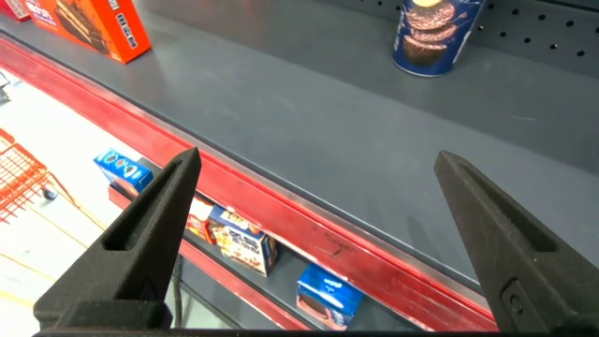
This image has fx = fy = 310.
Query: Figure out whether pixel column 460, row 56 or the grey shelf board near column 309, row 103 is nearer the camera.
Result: The grey shelf board near column 309, row 103
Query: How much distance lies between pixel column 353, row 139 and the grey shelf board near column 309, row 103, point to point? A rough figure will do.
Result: Roughly 6 cm
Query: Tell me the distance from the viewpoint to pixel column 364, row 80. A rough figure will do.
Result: Roughly 34 cm
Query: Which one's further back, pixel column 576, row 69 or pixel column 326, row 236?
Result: Pixel column 576, row 69
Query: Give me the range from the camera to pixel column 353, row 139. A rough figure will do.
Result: Roughly 28 cm
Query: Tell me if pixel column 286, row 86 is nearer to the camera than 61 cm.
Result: Yes
